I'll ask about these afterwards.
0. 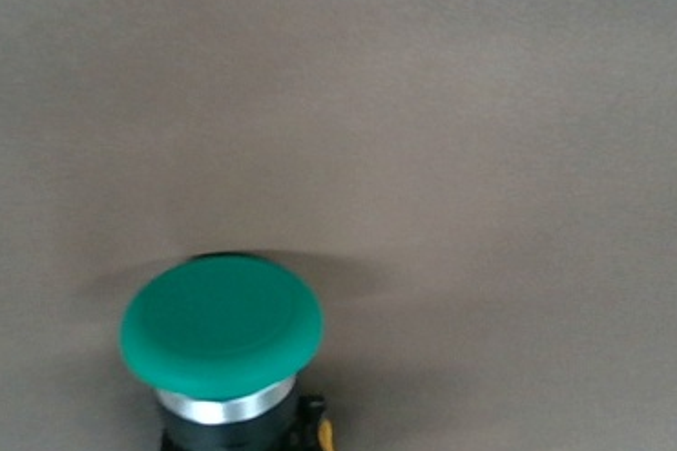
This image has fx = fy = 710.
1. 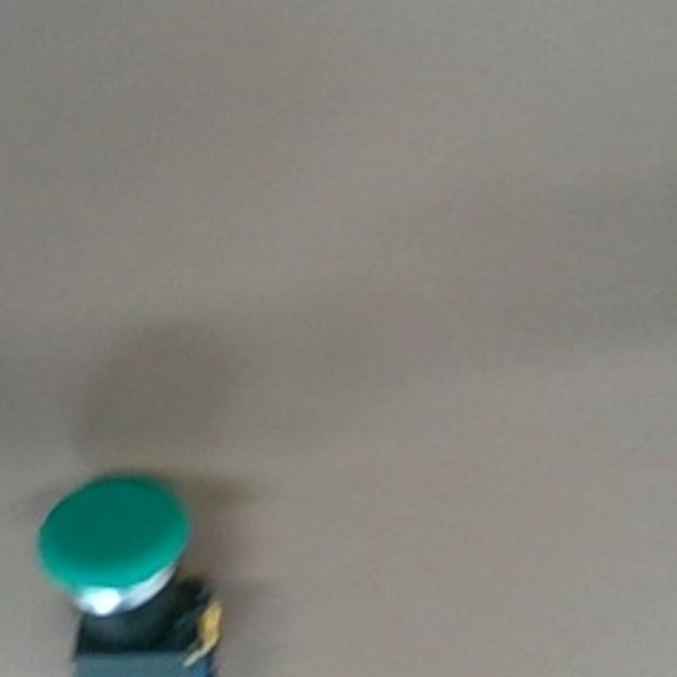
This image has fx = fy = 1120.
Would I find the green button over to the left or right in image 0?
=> left
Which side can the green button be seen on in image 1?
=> left
